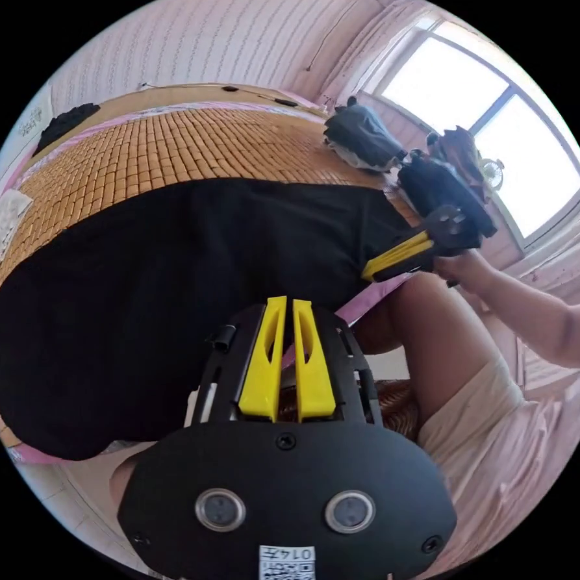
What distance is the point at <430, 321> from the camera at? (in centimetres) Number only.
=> 36.4
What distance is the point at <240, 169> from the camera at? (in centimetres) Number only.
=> 39.6
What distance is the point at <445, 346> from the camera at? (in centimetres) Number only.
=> 30.3
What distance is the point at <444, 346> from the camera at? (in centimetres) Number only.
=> 30.5
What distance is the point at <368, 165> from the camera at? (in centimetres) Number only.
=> 61.6
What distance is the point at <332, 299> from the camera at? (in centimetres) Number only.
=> 30.5
